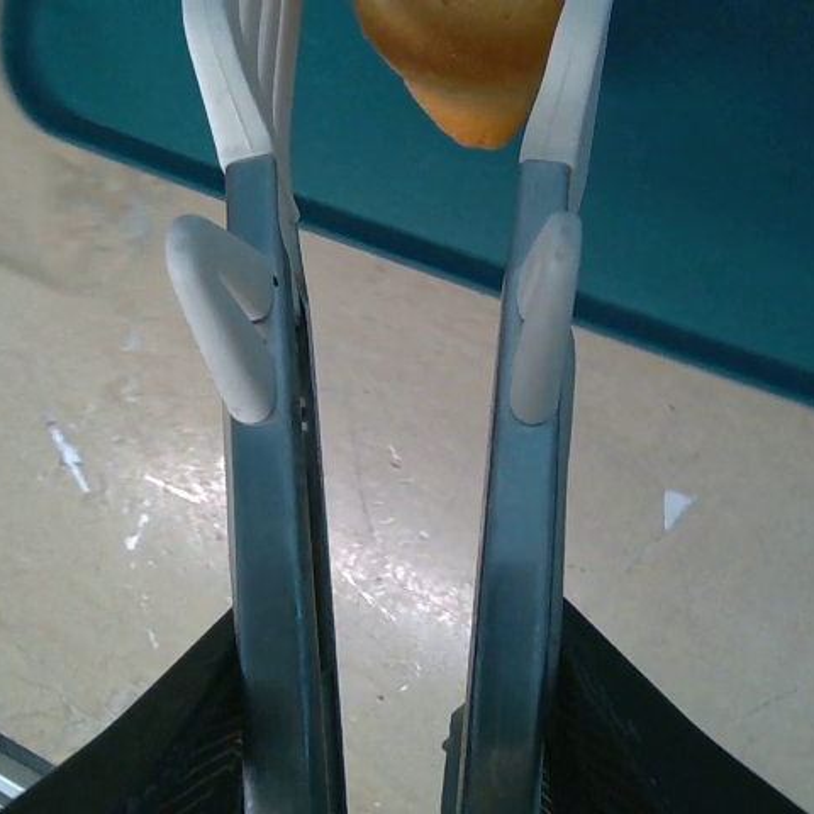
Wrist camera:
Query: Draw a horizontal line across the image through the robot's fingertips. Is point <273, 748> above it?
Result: No.
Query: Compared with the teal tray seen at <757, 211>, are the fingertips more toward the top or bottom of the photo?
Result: The fingertips are closer to the bottom edge than the teal tray seen at <757, 211>.
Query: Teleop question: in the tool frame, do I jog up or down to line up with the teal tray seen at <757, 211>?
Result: It's up in the gripper's frame.
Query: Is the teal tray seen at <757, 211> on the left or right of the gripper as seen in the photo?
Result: Right for the teal tray seen at <757, 211>.
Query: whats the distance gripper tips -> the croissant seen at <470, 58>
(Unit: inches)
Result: roughly 4.5 inches
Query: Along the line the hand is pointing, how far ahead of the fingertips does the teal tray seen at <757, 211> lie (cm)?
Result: Looks like 13.7 centimeters.
